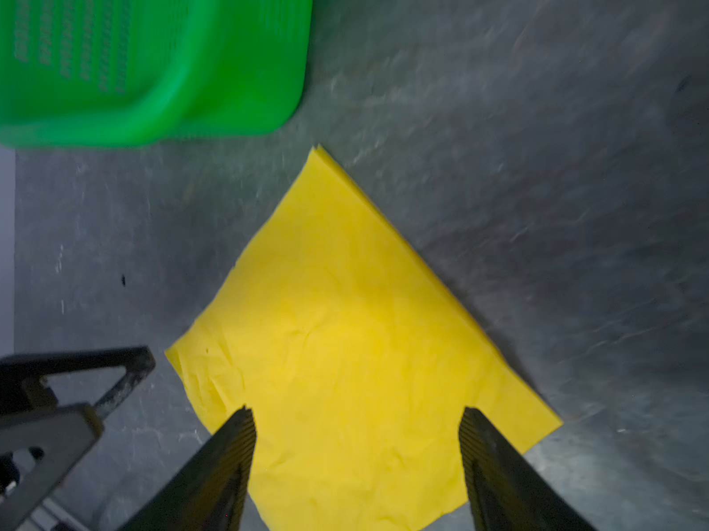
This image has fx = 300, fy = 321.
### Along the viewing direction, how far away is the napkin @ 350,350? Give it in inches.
The camera is 7.4 inches from the napkin @ 350,350.

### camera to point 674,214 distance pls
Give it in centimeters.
Maybe 12.2 centimeters.

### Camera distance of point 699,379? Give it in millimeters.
121 millimeters.

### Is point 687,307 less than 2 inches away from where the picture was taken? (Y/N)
N

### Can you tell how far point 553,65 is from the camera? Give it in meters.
0.140 meters, roughly.

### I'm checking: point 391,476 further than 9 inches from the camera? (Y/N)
N

